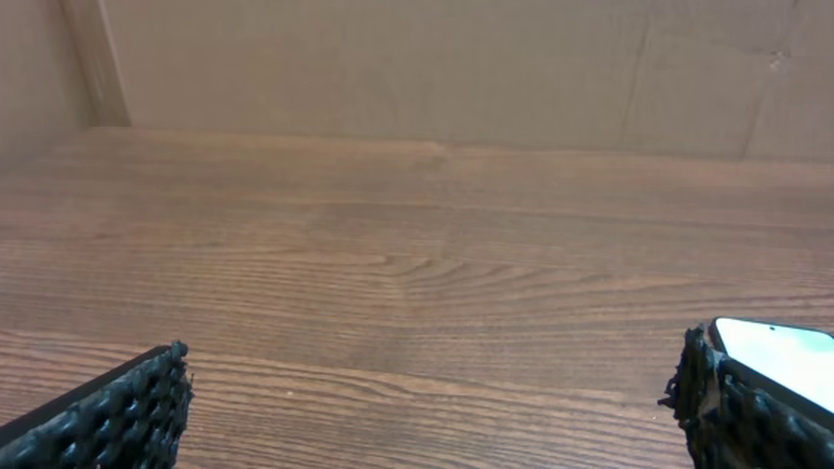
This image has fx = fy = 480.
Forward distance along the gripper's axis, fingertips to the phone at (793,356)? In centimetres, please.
15.9
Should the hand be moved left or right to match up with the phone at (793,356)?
right
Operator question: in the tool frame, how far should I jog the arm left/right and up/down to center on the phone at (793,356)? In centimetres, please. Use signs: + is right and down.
[24.1, 14.8]
